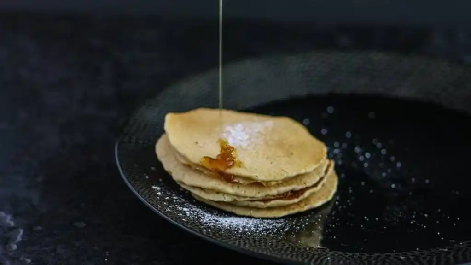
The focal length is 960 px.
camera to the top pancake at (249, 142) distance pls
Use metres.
0.626 metres.

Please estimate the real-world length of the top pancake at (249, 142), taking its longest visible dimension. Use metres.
0.107 metres.

